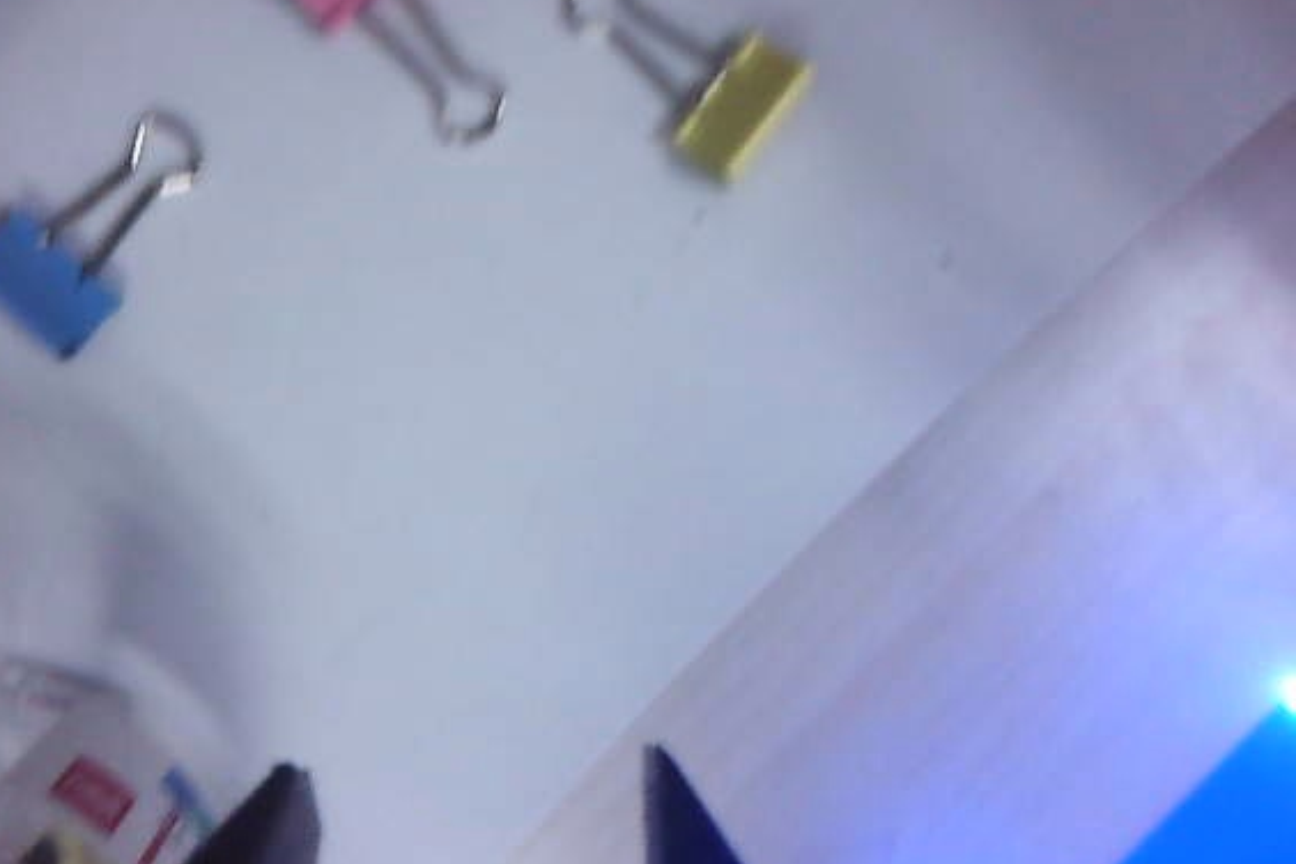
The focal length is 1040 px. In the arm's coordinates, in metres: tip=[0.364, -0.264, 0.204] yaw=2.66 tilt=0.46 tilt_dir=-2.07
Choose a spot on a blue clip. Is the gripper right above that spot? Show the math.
Blue clip: at (51, 288)
Where the gripper would land: (529, 519)
Gap right in the picture ≈ -0.093 m
Gap up in the picture ≈ 0.045 m
Picture right, in the arm's axes = (cos(yaw), sin(yaw)) = (cos(2.66), sin(2.66)) = (-0.886, 0.463)
Picture up, in the arm's axes = (-sin(yaw), cos(yaw)) = (-0.463, -0.886)
Move = gap right · picture right + gap up · picture up = -0.093 · (-0.886, 0.463) + 0.045 · (-0.463, -0.886) = (0.062, -0.083) m
Goal = tip + move = (0.364, -0.264) + (0.062, -0.083) = (0.426, -0.347) m
Length of the move = √(0.062² + (-0.083)²) = 0.104 m
Lined up (within 0.02 m)? 0.104 ≥ 0.02, so no
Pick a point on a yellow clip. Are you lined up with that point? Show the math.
Yellow clip: at (757, 86)
Where the gripper would land: (529, 519)
Gap right in the picture ≈ 0.043 m
Gap up in the picture ≈ 0.089 m
Picture right, in the arm's axes = (cos(yaw), sin(yaw)) = (cos(2.66), sin(2.66)) = (-0.886, 0.463)
Picture up, in the arm's axes = (-sin(yaw), cos(yaw)) = (-0.463, -0.886)
Move = gap right · picture right + gap up · picture up = 0.043 · (-0.886, 0.463) + 0.089 · (-0.463, -0.886) = (-0.079, -0.059) m
Goal = tip + move = (0.364, -0.264) + (-0.079, -0.059) = (0.285, -0.323) m
Length of the move = √((-0.079)² + (-0.059)²) = 0.099 m
Lined up (within 0.02 m)? 0.099 ≥ 0.02, so no
